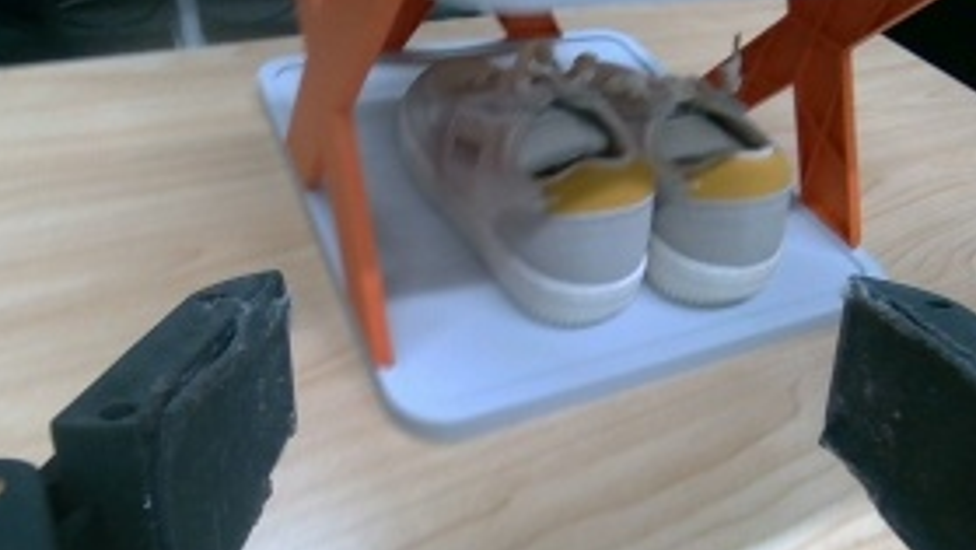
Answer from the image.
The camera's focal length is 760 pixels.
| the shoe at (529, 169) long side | 139 mm. |
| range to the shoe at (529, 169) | 285 mm. |
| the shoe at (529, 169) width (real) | 78 mm. |
